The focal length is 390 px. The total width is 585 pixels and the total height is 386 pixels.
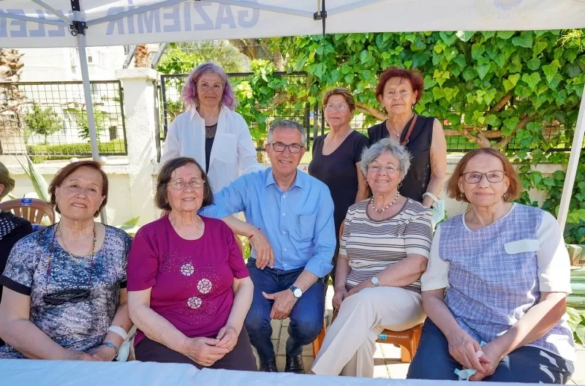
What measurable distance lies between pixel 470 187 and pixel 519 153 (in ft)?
11.6

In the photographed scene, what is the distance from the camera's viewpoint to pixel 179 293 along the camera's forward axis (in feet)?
5.98

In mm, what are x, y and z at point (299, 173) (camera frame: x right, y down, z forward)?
(45, -125, 2484)

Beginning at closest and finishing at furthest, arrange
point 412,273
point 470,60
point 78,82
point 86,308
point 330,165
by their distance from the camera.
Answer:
point 86,308
point 412,273
point 330,165
point 470,60
point 78,82

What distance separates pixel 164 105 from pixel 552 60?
16.5ft

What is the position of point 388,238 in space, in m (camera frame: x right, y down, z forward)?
(0.56, 0.26, 2.24)

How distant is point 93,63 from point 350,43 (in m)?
21.9

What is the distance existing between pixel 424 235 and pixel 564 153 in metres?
3.78

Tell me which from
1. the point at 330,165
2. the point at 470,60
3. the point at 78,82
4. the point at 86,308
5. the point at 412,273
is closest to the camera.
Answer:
the point at 86,308

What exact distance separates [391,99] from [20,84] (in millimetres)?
6081

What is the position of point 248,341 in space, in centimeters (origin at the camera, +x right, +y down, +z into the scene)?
(-22, 75, 195)

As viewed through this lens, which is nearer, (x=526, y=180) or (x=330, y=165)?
(x=330, y=165)

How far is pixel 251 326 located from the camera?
2236 mm

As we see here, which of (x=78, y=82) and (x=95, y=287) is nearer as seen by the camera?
(x=95, y=287)

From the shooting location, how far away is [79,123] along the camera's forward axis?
24.2ft

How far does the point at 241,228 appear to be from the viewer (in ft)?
7.79

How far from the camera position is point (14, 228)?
2.02 m

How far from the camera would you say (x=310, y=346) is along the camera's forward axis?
9.68 feet

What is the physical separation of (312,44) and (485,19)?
8.74 ft

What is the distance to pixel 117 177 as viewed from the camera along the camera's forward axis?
580 cm

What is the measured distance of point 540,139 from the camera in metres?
4.77

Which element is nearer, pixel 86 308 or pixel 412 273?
pixel 86 308

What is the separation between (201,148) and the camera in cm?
295
